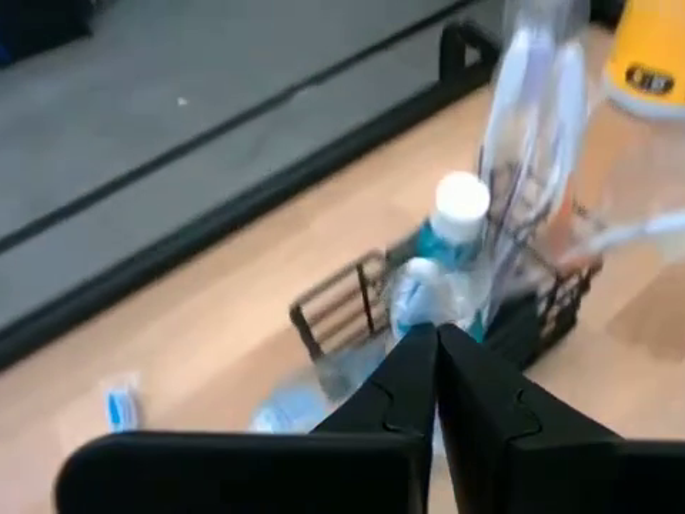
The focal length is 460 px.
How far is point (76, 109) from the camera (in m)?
1.882
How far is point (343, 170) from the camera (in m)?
0.408
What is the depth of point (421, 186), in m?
0.393
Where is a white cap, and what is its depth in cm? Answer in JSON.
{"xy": [463, 193], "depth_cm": 19.7}
